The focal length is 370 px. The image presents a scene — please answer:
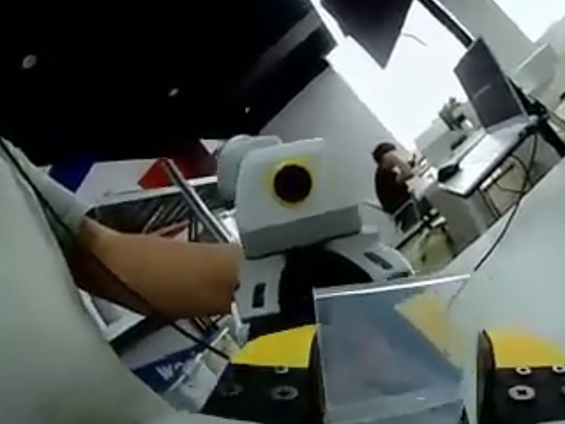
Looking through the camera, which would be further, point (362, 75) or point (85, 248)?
point (362, 75)

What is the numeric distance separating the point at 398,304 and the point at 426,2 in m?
1.019

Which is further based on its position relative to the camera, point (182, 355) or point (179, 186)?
point (179, 186)

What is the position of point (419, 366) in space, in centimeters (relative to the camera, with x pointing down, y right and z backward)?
(5.2, 4.1, -10.9)

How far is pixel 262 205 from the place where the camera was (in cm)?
21.9

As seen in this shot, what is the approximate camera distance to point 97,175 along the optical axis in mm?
2663

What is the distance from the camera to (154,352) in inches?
67.17

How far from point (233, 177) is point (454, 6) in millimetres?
4578

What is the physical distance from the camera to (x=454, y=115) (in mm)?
2568

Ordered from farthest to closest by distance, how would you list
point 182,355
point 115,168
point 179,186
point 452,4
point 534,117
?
point 452,4
point 115,168
point 179,186
point 182,355
point 534,117

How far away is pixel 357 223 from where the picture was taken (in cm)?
22.8

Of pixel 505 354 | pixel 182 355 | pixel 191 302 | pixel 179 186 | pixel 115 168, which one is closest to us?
pixel 505 354

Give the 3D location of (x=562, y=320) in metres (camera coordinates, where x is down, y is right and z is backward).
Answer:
(0.138, 0.303, -0.322)

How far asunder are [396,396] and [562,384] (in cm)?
5.9

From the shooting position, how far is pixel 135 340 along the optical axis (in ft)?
5.555

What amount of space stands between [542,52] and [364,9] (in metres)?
1.649

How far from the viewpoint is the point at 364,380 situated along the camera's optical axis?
111 mm

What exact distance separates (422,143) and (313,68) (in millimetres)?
2179

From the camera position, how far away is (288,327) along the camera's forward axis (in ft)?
0.565

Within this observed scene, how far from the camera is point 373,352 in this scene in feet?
0.362

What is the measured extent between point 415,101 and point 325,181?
12.730ft

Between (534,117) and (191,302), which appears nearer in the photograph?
(191,302)

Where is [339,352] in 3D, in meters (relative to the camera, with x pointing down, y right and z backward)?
(0.044, 0.016, -0.110)
